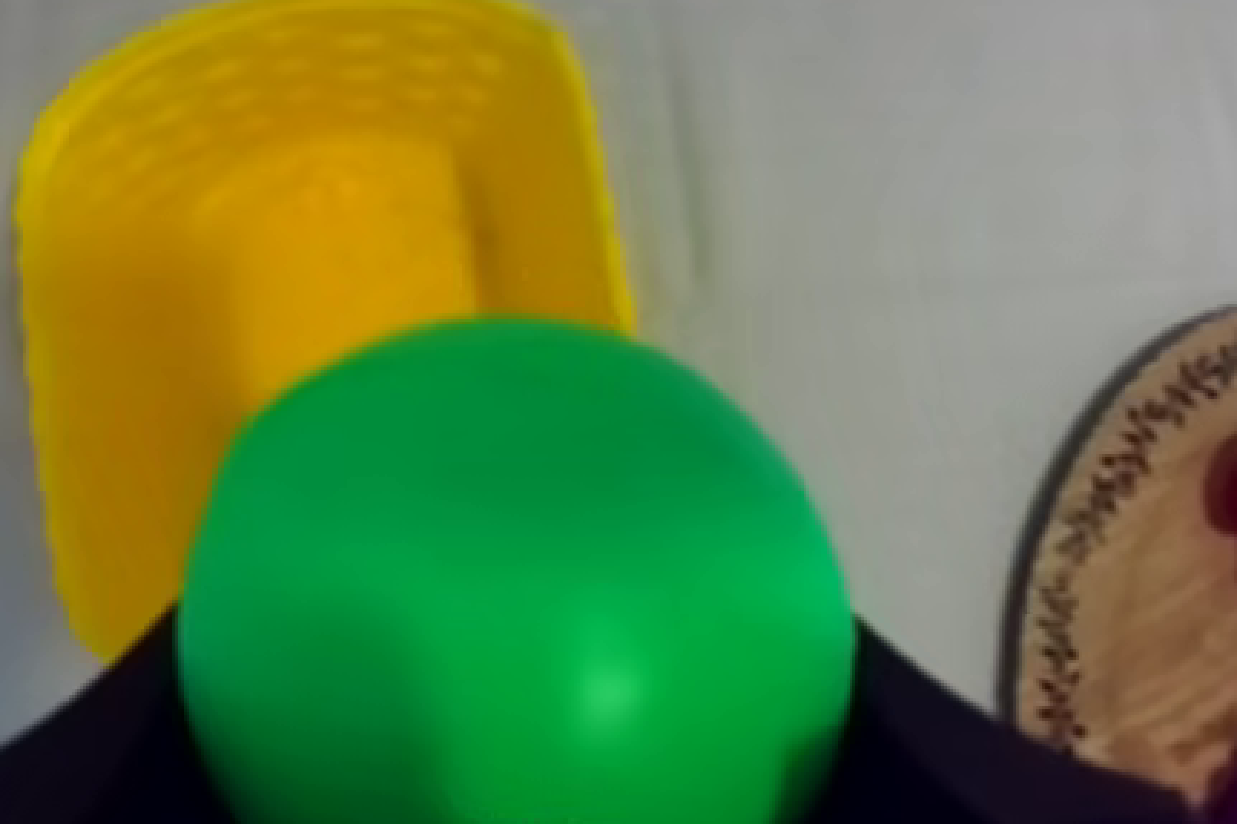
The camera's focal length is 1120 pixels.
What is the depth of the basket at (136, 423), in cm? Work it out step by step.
Actual size ≈ 20.5 cm
Edge pixels: (32, 406), (578, 60)
Apparent size = √((578 - 32)² + (406 - 60)²) = 646 px
Depth = focal length · actual size / apparent size = 1120 · 20.5 / 646 = 35.5 cm
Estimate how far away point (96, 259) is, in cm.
38.1
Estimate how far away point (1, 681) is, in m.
0.435
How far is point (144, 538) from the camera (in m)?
0.365
